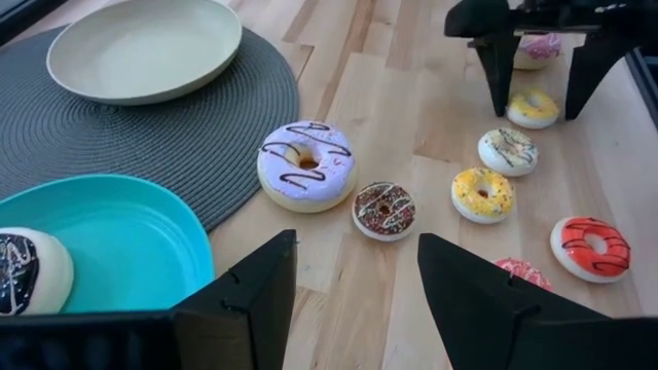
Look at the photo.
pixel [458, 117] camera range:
33.2 cm
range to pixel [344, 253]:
24.7 cm
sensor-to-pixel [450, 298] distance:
8.6 cm
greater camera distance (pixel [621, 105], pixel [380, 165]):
Pixel [621, 105]
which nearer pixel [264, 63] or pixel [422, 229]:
Pixel [422, 229]
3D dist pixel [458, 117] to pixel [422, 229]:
13.8 cm
